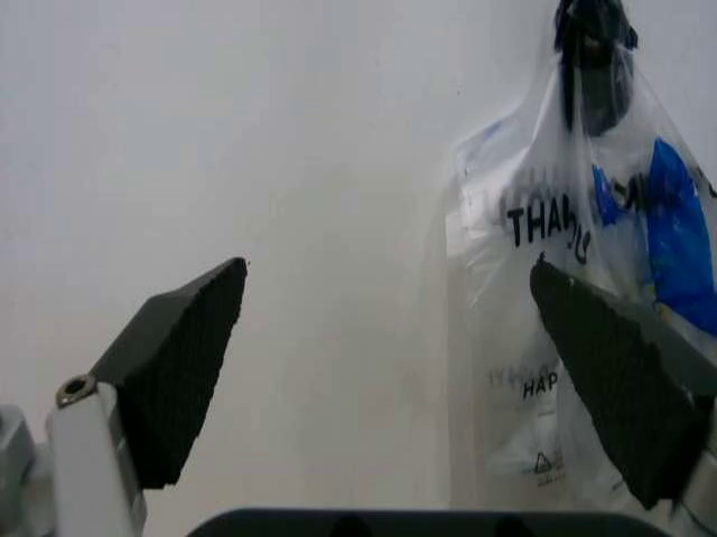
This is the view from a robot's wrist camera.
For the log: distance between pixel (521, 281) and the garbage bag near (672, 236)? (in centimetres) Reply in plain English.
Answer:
Pixel (521, 281) and the garbage bag near (672, 236) sit about 15.2 cm from each other.
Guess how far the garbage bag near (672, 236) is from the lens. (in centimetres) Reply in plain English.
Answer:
The z-distance from the camera to the garbage bag near (672, 236) is 36.6 cm.
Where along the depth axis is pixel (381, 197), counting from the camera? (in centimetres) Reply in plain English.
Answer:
The range from the camera to pixel (381, 197) is 39.9 cm.
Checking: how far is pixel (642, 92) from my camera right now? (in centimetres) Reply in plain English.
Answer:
The depth of pixel (642, 92) is 41.0 cm.
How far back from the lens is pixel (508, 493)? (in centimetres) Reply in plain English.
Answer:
Looking through the camera, pixel (508, 493) is about 40.6 cm away.
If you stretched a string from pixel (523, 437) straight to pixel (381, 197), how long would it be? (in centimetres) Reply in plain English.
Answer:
Measured point to point, pixel (523, 437) and pixel (381, 197) are 25.5 cm apart.
